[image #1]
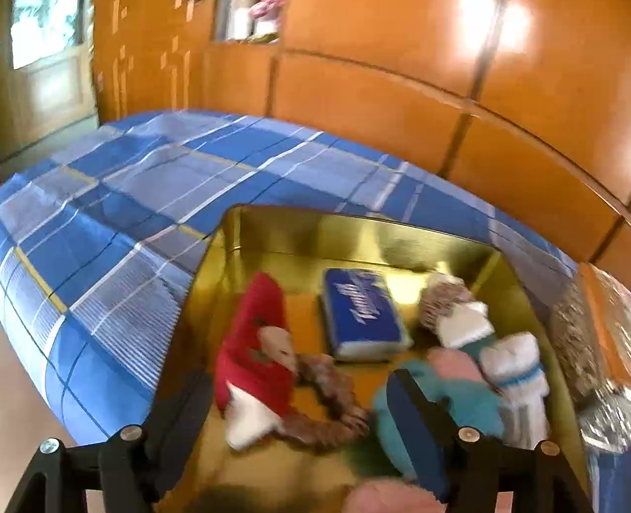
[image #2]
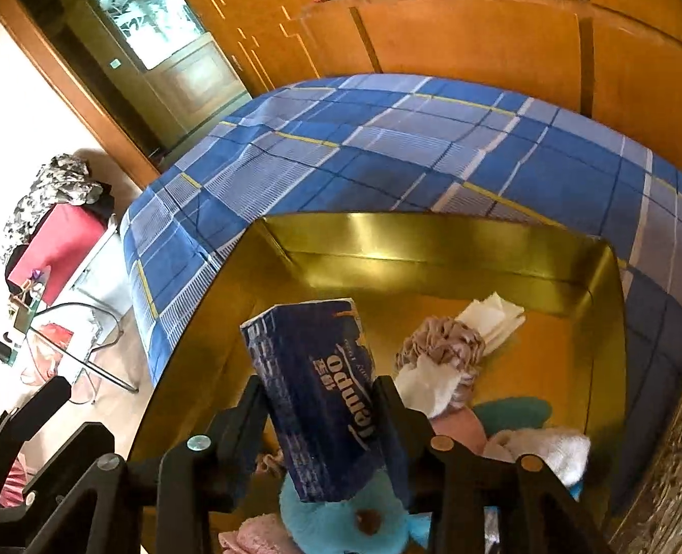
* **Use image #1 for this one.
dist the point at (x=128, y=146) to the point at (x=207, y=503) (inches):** 21.6
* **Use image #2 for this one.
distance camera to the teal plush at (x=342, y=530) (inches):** 4.1
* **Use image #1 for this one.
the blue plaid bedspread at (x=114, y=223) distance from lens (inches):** 11.3
